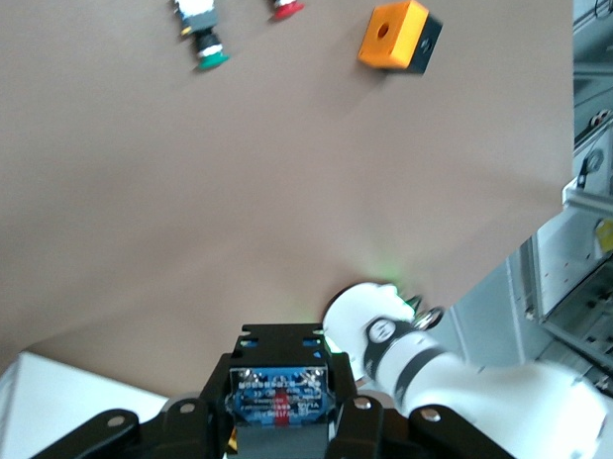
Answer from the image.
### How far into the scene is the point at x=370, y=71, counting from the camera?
22.4 inches

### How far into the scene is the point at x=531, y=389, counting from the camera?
17.0 inches

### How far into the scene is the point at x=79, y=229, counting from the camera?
17.8 inches

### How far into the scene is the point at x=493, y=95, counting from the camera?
28.0 inches

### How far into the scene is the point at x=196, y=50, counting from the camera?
17.6 inches

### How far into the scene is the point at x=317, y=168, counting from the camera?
23.0 inches

